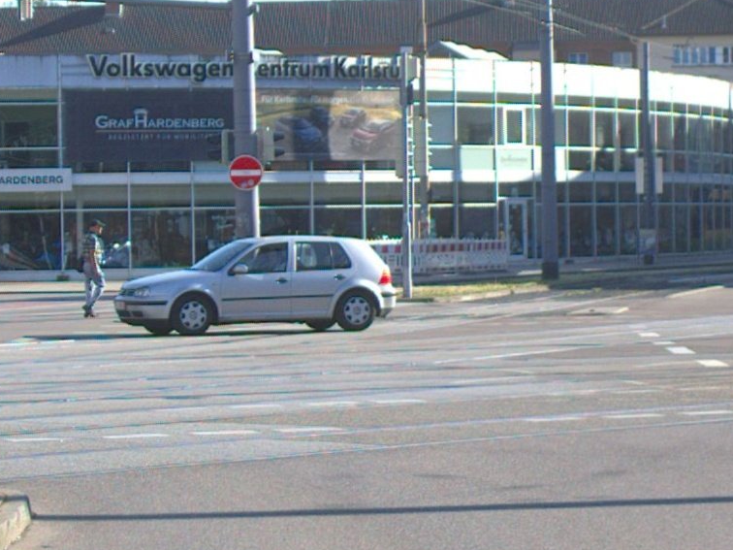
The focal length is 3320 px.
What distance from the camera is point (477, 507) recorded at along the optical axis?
18.8 meters

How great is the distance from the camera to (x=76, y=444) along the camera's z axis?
917 inches

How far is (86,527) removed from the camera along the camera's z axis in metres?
17.2

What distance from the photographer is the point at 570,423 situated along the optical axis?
25152mm

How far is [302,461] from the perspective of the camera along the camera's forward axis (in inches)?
855

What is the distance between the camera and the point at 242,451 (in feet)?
73.8

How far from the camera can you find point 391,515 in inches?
713

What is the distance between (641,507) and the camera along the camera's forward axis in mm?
18920

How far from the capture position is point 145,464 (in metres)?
21.3
